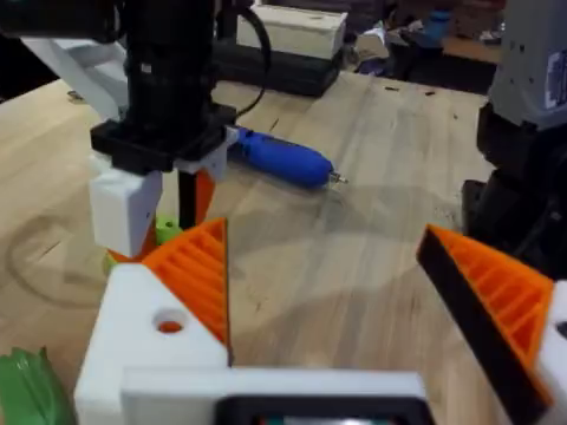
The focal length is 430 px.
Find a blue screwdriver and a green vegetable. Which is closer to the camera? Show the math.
Blue screwdriver: at (291, 161), depth ≈ 52.2 cm
Green vegetable: at (33, 397), depth ≈ 26.6 cm
Depths: 26.6 < 52.2
Closer: green vegetable
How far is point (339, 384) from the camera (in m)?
0.102
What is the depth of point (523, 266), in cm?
17.0
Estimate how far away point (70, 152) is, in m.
0.585
